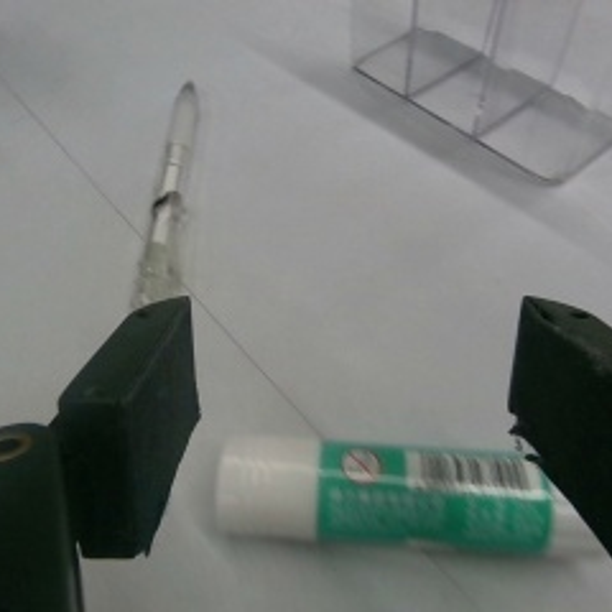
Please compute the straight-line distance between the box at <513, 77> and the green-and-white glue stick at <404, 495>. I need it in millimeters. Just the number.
162
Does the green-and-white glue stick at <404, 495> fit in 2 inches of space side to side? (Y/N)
Y.
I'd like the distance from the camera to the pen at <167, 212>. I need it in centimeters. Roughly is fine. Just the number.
22
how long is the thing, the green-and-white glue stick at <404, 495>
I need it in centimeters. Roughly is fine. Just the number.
8
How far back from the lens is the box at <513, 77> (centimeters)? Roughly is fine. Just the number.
21
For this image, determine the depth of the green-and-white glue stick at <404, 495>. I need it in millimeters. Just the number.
136
